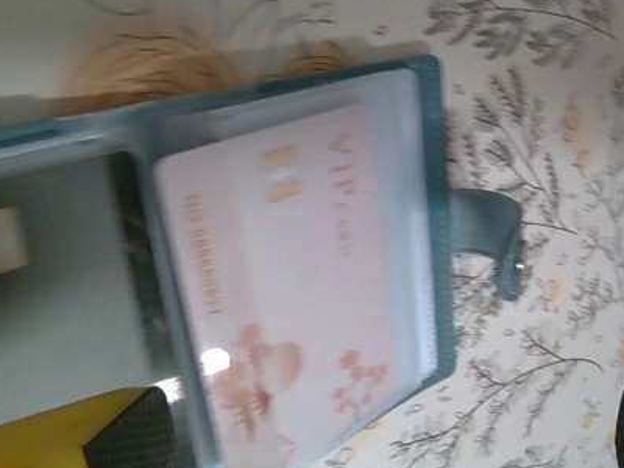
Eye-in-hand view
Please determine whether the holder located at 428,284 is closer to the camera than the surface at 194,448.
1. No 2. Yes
1.
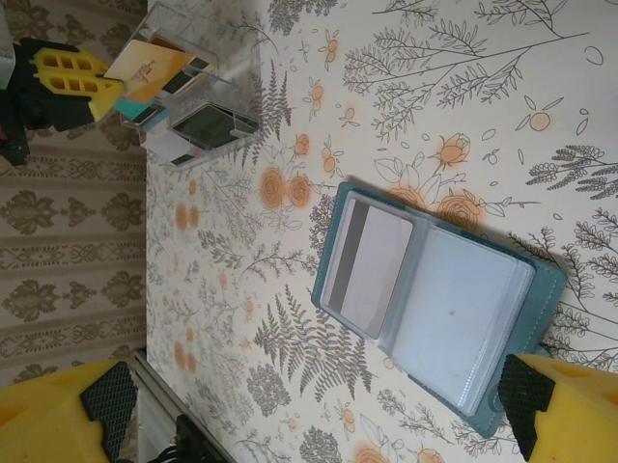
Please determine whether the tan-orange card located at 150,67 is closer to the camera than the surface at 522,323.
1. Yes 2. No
2.
